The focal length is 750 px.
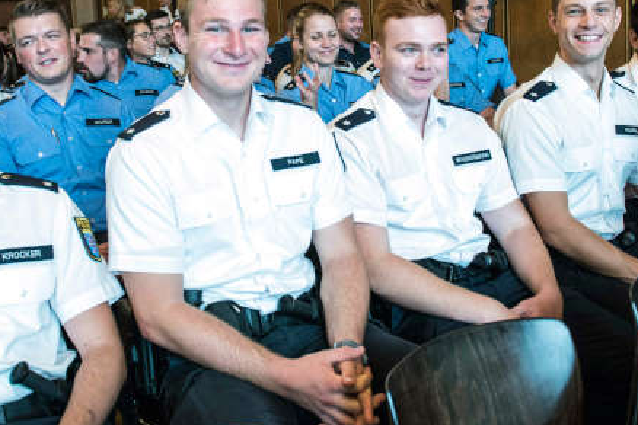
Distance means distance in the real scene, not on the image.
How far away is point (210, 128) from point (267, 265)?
0.41 metres

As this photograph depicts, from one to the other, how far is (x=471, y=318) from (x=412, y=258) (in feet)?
1.15

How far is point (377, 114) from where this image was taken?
2.55 meters

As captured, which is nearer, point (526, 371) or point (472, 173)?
point (526, 371)

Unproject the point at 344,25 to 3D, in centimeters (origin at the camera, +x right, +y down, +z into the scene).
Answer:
(24, -173, 678)

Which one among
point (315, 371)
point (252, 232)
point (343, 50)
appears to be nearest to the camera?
point (315, 371)

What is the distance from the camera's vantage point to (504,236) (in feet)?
8.33

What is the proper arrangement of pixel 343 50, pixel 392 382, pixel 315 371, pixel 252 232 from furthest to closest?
pixel 343 50 > pixel 252 232 > pixel 315 371 > pixel 392 382

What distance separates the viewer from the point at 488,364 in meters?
1.43

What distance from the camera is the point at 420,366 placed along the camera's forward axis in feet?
4.49

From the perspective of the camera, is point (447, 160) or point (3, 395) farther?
point (447, 160)

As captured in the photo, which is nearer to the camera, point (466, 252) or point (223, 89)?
point (223, 89)

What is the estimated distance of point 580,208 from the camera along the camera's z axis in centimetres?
283

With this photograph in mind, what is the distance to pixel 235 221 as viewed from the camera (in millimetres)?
2045

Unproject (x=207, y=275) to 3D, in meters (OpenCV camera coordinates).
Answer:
(-0.30, 0.17, 2.04)

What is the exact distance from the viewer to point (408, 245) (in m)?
2.48

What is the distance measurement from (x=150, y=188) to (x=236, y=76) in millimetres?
385

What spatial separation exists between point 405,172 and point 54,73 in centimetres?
173

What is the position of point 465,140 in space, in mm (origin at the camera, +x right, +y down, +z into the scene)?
(499, -247, 2529)

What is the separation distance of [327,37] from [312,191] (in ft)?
9.60

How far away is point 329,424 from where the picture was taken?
5.85 feet

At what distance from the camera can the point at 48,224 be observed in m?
1.87

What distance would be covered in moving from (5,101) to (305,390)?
2.20 meters
